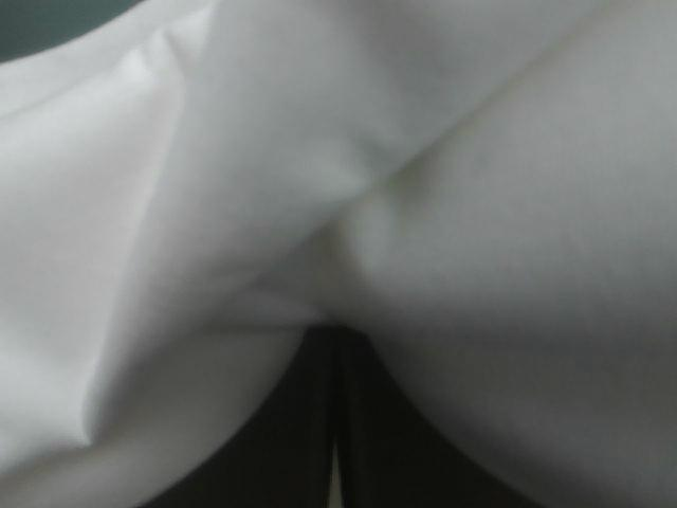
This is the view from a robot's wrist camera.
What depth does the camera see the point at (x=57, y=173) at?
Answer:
Depth: 4.6 inches.
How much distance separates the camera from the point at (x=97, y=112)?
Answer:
I'd estimate 4.7 inches.
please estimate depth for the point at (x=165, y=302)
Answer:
Maybe 4.6 inches.
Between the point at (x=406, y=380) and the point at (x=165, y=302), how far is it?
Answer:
That's roughly 2.2 inches.
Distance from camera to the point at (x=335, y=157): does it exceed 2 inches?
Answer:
yep
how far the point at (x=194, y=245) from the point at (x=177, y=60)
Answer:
I get 1.7 inches.
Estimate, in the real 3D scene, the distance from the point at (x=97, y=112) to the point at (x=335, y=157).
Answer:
About 2.1 inches apart.
